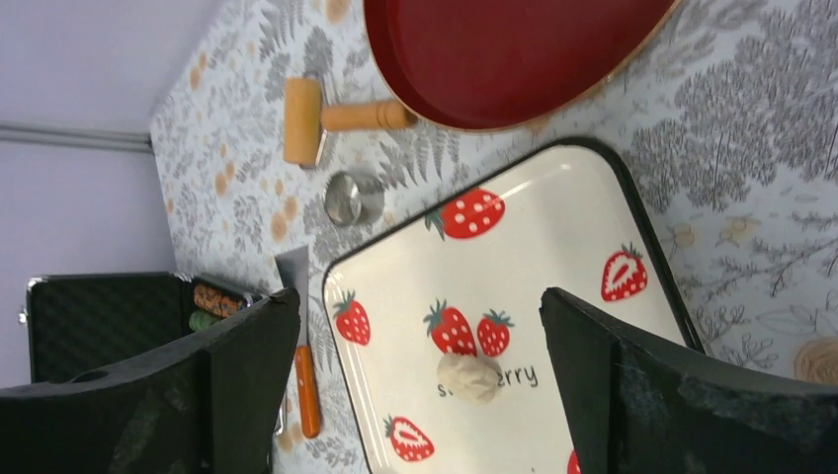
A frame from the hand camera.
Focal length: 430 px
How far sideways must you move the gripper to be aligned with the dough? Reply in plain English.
The left/right displacement of the dough relative to the tool tip is 3.9 centimetres to the right.
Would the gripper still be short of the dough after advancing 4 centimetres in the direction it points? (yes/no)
Yes
